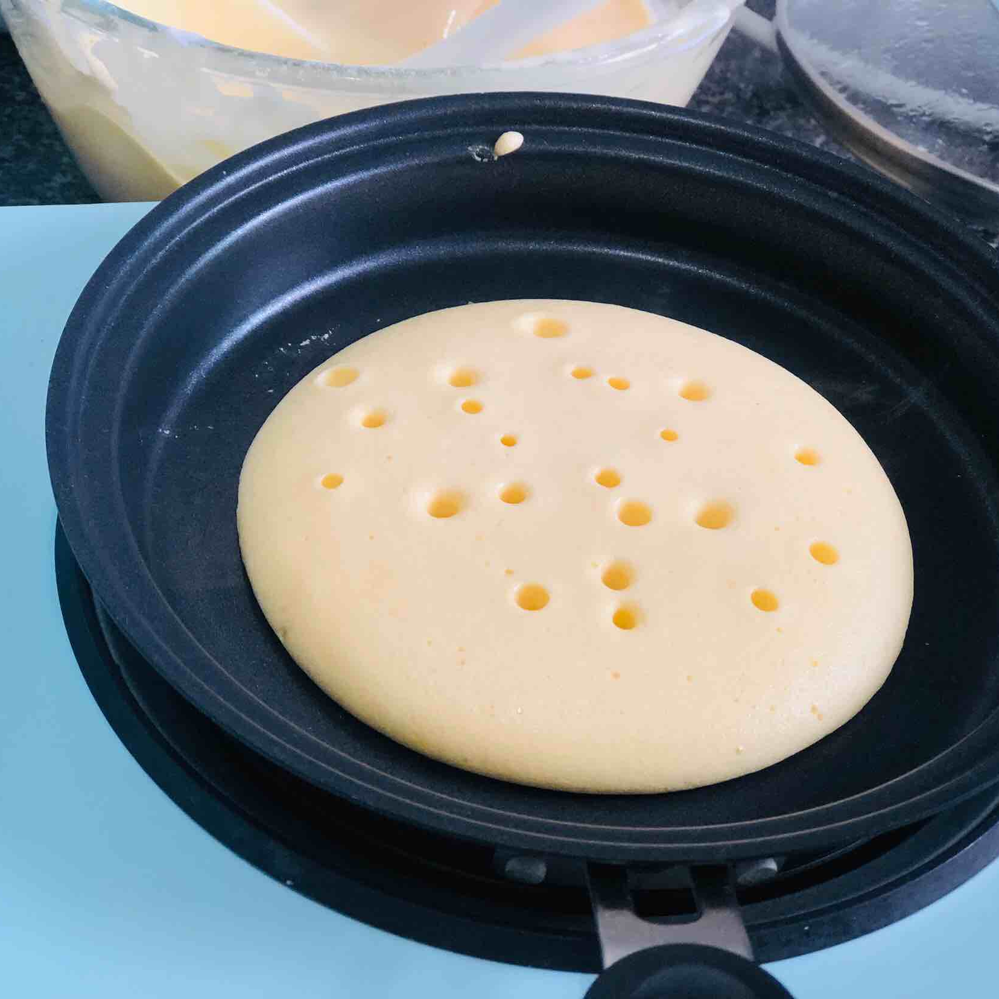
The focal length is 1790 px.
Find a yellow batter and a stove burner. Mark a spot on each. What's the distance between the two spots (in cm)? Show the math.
Yellow batter: pixel (578, 546), depth: about 39.4 cm
Stove burner: pixel (511, 879), depth: about 35.1 cm
Difference across the image: about 6.6 cm
Depth difference = 39.4 - 35.1 = 4.3 cm
Distance = sqrt(difference across the image^2 + depth difference^2) = sqrt(6.6^2 + 4.3^2) = 7.9 cm
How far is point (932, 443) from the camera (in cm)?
44.7
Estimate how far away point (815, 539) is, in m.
0.406
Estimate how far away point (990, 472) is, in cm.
43.8
